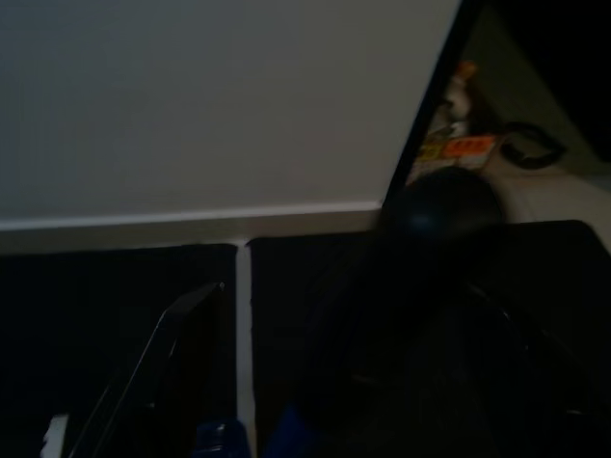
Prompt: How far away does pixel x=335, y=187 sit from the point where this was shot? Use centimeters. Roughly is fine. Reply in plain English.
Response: The estimated depth of pixel x=335, y=187 from the camera is 80 cm.

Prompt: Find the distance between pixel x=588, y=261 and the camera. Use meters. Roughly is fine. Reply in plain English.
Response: Along the camera's viewing axis, pixel x=588, y=261 is 0.87 m out.

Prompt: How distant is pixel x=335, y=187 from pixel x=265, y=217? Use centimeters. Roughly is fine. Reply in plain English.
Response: In the real scene, pixel x=265, y=217 and pixel x=335, y=187 are separated by 17 cm, point to point.

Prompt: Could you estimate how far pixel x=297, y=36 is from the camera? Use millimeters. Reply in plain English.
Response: In camera coordinates, pixel x=297, y=36 has a depth of 530 mm.

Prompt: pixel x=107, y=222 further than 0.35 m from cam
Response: Yes.

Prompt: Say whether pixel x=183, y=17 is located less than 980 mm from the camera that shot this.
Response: Yes.

